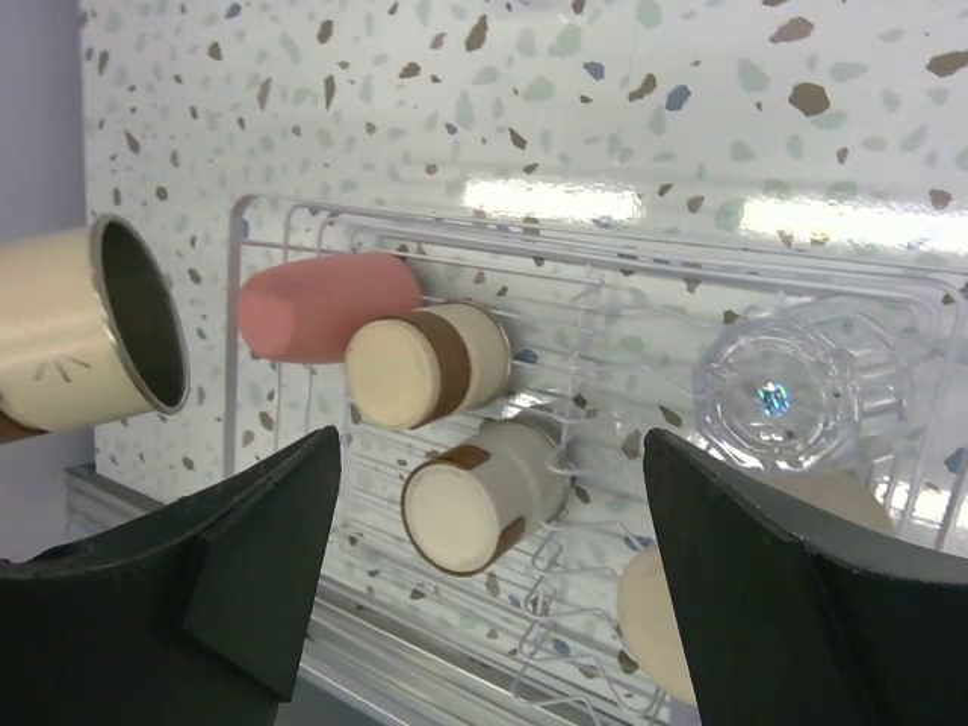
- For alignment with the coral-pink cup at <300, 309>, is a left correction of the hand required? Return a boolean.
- True
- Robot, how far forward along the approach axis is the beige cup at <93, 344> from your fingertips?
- Approximately 0.047 metres
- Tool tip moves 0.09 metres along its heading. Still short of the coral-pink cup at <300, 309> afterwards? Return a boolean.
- True
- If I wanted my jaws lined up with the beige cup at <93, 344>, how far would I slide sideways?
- Left by 0.129 metres
